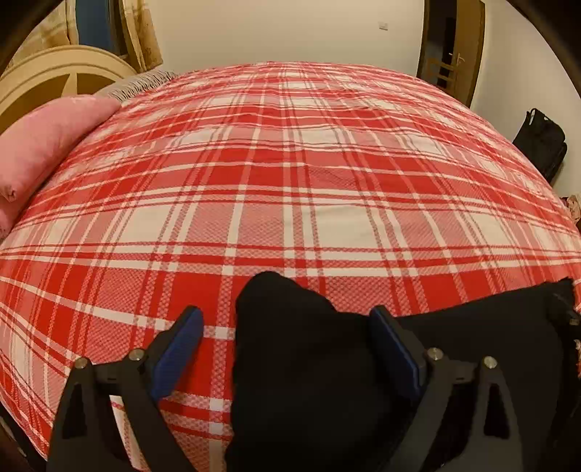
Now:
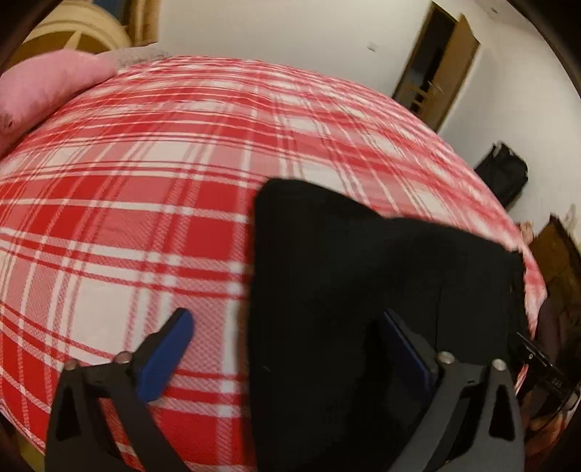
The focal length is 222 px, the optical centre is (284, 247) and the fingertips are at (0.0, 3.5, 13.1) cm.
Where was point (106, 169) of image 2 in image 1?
[88, 256]
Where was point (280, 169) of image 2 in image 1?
[284, 225]
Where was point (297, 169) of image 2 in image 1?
[308, 220]
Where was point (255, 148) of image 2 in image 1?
[251, 196]
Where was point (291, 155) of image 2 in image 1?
[300, 196]
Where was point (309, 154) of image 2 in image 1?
[326, 186]
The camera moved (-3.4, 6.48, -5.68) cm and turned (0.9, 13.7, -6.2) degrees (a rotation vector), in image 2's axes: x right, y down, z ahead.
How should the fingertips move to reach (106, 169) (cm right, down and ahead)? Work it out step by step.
Same point in image 1: (88, 256)
Lens distortion: too large to triangulate
Estimated depth ≈ 15.5 cm
Right of the camera ≈ -17.3 cm
Down from the camera ≈ -7.7 cm
From the fingertips = (right, down, depth) - fingertips = (-17.3, -7.7, 15.5) - (0.0, 3.5, 13.1) = (-17.3, -11.2, 2.4) cm
Between the fingers? no
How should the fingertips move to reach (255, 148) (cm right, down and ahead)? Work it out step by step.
Same point in image 1: (251, 196)
Lens distortion: small
Corrected for the turn = (251, 196) rotated by (-0.9, -13.7, 6.2) degrees = (200, 190)
Disparity in x = 200 - 255 = -55 px
Pixels from centre = 200 - 284 = -84 px
Depth = (focal length · move right - pixels from centre · move ahead) / disparity = (222 · (-3.4) - (-84) · (-5.68)) / (-55) = (-754.8 - 477.12) / (-55) = -1231.92 / (-55) = 22.4 cm
Right of the camera ≈ -3.1 cm
Down from the camera ≈ -10.8 cm
From the fingertips = (right, down, depth) - fingertips = (-3.1, -10.8, 22.4) - (0.0, 3.5, 13.1) = (-3.1, -14.3, 9.3) cm
Between the fingers? no
